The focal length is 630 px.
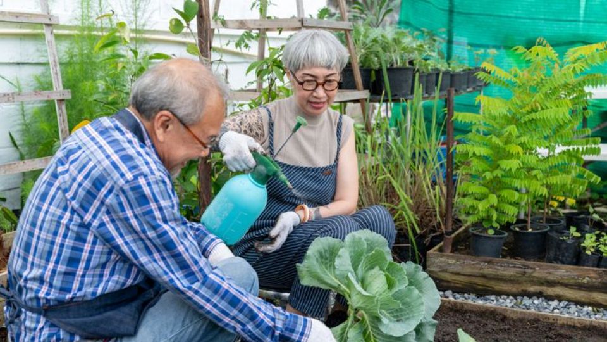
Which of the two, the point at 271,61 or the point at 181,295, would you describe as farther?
the point at 271,61

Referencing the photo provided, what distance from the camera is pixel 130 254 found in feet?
5.31

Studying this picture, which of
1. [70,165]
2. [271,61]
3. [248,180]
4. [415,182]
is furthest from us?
[415,182]

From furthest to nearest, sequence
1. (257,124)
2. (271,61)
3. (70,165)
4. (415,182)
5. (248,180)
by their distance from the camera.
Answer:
1. (415,182)
2. (271,61)
3. (257,124)
4. (248,180)
5. (70,165)

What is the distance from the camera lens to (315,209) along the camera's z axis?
2.85 metres

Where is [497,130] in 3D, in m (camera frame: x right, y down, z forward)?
(1.10, -0.23, 3.58)

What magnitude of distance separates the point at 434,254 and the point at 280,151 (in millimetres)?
1168

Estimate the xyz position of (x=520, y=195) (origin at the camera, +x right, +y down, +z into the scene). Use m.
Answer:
(1.19, 0.13, 3.49)

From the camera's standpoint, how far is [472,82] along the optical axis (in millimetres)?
6113

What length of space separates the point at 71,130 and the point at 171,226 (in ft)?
10.1

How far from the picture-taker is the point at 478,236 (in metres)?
3.54

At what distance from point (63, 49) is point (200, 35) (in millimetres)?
2202

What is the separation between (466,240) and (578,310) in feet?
3.08

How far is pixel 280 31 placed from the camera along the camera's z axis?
159 inches

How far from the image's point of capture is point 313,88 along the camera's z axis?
109 inches

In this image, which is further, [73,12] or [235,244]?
[73,12]

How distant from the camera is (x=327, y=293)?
2668 millimetres

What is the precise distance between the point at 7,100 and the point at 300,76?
5.55ft

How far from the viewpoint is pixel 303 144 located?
9.53 ft

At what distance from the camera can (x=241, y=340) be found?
2.69 meters

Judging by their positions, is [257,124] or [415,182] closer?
[257,124]

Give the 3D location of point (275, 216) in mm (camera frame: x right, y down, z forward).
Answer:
(-126, 202, 2834)

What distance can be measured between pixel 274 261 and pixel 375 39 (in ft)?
8.53
